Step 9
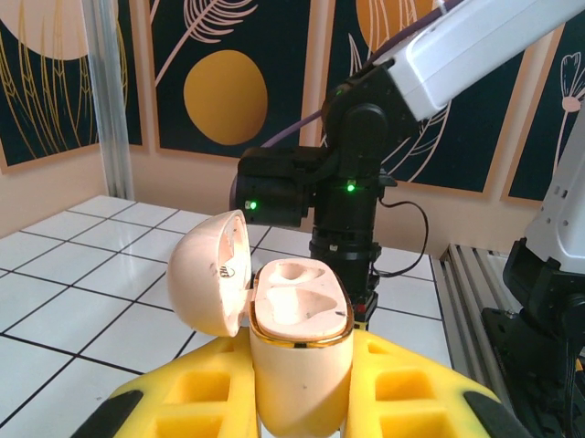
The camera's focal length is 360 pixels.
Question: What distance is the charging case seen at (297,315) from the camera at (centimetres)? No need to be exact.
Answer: roughly 8 cm

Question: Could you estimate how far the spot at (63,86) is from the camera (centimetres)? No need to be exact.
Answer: roughly 66 cm

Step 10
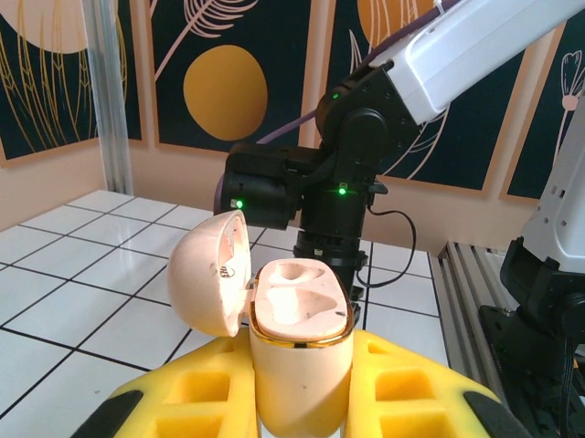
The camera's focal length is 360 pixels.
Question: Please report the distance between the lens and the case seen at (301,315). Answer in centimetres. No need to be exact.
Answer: roughly 7 cm

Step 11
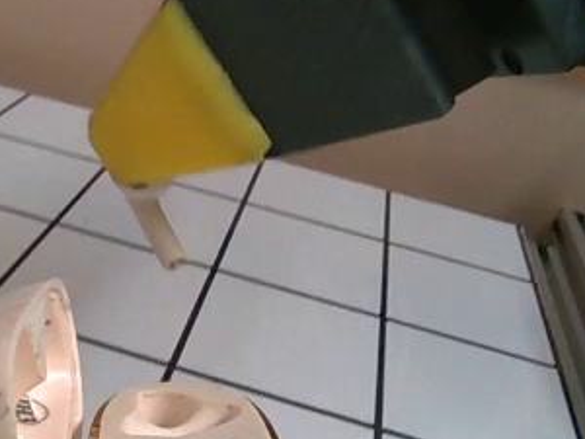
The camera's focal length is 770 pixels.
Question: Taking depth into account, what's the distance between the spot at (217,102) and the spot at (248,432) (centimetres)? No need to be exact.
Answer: roughly 7 cm

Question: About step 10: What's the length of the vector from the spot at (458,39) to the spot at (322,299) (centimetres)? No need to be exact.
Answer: roughly 25 cm

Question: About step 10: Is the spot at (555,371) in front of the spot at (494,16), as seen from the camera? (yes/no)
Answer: no

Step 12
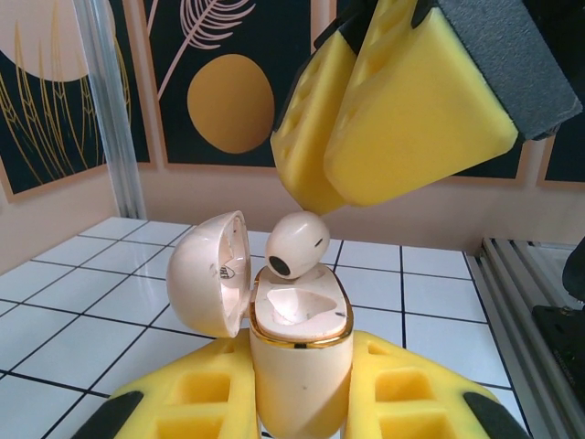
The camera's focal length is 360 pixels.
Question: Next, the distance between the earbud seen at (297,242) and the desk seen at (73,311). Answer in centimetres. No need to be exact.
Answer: roughly 49 cm

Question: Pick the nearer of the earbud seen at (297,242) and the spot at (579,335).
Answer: the earbud seen at (297,242)

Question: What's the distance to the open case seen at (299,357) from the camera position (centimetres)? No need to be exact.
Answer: roughly 7 cm

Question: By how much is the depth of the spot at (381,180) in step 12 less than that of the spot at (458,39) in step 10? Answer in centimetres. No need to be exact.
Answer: 17 cm

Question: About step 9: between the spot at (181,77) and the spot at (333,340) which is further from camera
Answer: the spot at (181,77)

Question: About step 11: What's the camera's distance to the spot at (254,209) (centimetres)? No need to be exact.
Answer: roughly 54 cm

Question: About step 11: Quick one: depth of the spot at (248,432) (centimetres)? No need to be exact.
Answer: roughly 9 cm

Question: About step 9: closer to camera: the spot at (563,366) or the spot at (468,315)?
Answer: the spot at (563,366)

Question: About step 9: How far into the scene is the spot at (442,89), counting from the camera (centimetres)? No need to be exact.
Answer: roughly 27 cm

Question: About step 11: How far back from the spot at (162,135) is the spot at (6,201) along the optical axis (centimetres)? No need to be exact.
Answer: roughly 30 cm

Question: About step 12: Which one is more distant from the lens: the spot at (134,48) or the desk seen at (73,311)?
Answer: the spot at (134,48)

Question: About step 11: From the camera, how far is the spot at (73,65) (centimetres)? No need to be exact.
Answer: roughly 68 cm

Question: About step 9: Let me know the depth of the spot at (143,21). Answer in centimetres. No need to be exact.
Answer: roughly 69 cm

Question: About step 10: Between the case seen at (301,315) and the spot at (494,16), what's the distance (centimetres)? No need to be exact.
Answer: roughly 27 cm

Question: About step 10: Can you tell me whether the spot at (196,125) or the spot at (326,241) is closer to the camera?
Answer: the spot at (326,241)

